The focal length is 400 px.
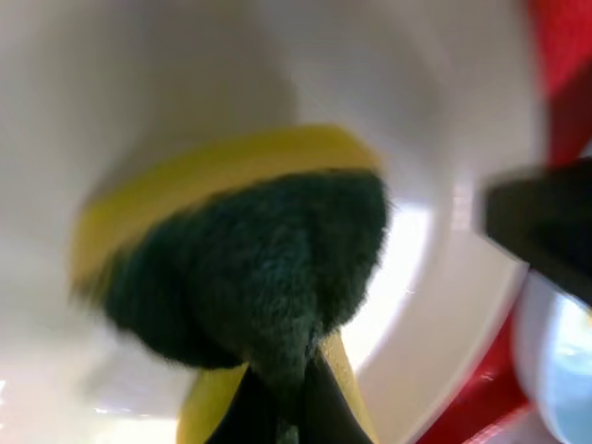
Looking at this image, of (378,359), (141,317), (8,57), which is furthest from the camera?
(378,359)

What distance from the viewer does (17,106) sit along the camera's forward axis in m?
0.070

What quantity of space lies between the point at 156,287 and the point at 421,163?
0.257ft

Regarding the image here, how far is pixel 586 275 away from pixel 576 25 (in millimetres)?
77

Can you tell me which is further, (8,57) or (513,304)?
(513,304)

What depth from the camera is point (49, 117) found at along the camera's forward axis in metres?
0.073

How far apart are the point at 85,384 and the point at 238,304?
5.3 cm

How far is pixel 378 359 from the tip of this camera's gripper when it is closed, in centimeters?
6.1

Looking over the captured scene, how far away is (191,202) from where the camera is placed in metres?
0.083

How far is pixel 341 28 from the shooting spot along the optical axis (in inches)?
3.49

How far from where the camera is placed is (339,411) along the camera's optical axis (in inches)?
2.56

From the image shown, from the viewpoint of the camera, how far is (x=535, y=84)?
0.122m

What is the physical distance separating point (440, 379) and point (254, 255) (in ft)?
0.422

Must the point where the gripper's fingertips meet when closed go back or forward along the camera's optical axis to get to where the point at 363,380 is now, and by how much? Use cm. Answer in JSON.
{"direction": "forward", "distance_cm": 5.2}

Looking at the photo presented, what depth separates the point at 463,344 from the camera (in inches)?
6.49

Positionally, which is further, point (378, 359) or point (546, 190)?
point (378, 359)

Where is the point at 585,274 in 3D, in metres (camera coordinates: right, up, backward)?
(0.070, -0.013, -0.096)

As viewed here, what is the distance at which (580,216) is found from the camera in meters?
0.098

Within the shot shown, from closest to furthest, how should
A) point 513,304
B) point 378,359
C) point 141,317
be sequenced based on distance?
point 141,317, point 378,359, point 513,304

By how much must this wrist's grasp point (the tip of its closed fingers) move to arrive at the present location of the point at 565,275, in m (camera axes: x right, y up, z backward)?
(0.069, 0.021, -0.004)

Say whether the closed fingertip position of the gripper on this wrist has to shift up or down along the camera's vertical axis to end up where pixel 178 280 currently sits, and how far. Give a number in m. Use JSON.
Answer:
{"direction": "up", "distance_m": 0.022}

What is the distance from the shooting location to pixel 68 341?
0.093m

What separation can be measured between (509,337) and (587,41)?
0.121m

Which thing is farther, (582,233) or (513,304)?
(513,304)

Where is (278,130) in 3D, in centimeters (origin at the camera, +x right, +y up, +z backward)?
(-0.4, 2.1, -9.3)

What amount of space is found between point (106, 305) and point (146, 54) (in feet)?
0.179

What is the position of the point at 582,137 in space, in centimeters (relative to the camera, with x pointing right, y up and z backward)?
(10.2, 3.0, -14.2)
